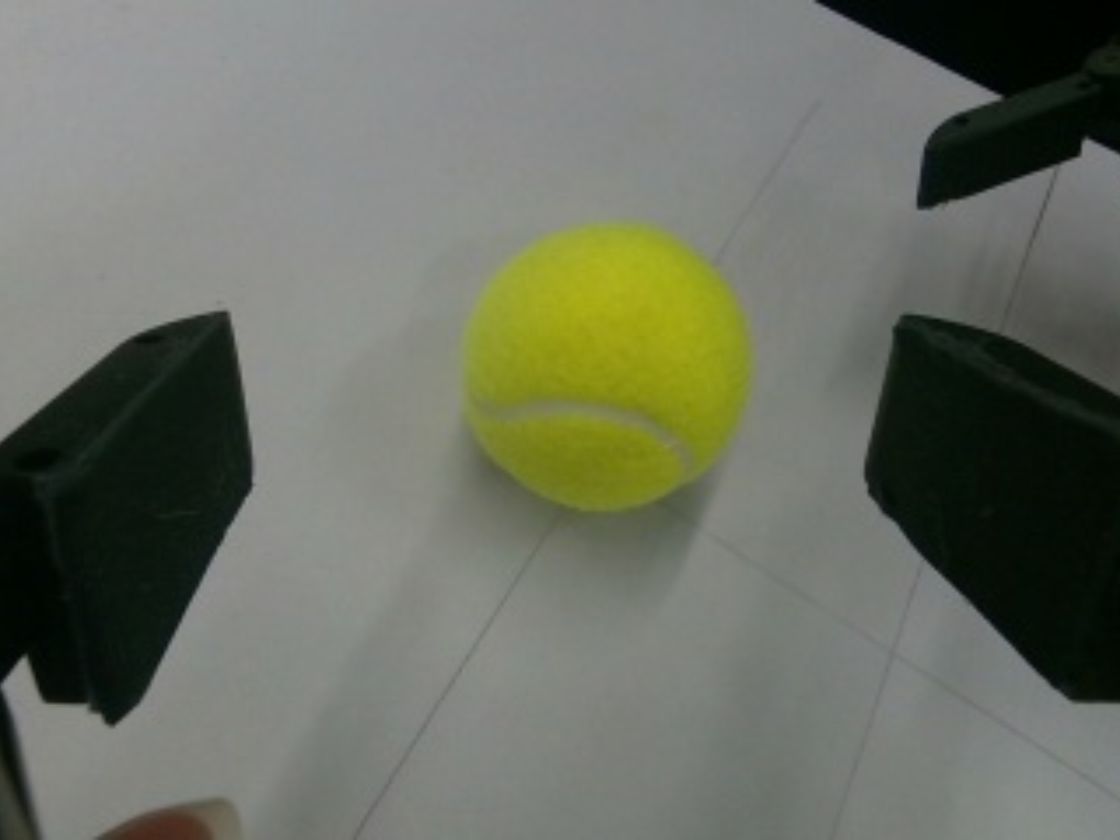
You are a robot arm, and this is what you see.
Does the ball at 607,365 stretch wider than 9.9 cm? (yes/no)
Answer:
no
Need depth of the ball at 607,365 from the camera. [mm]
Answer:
149 mm from the camera.
